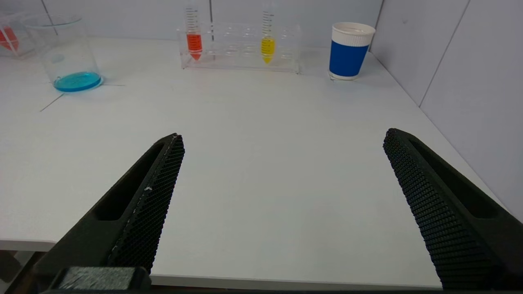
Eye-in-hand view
At its longest, the cup at (x=353, y=34) measures roughly 0.107 m.
Measured across, the cup at (x=353, y=34) comes to 0.062 m.
